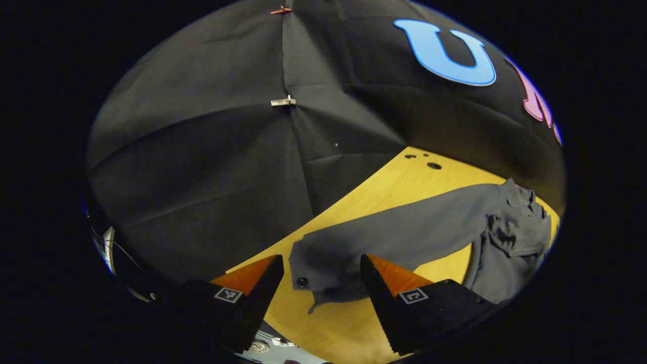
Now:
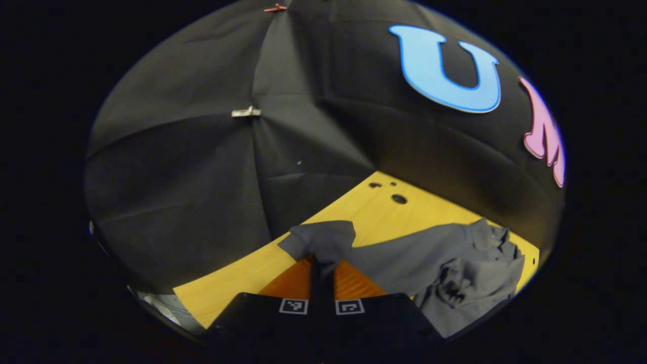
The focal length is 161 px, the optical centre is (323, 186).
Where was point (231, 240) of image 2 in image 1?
[276, 226]
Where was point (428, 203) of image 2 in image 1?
[460, 168]
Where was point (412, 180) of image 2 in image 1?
[441, 151]
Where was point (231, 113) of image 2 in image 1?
[270, 103]
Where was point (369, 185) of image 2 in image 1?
[404, 156]
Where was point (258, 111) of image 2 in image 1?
[293, 100]
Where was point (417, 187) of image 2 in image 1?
[447, 157]
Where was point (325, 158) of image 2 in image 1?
[360, 138]
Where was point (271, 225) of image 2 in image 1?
[314, 206]
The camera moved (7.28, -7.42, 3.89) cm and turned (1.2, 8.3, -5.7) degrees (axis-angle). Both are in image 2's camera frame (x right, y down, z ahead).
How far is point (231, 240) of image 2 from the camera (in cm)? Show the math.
Match in image 1: (276, 226)
Lens distortion: too large to triangulate
Estimated depth ~ 54.1 cm
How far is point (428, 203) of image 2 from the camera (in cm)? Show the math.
Match in image 1: (460, 168)
Lens distortion: too large to triangulate
Estimated depth ~ 44.8 cm
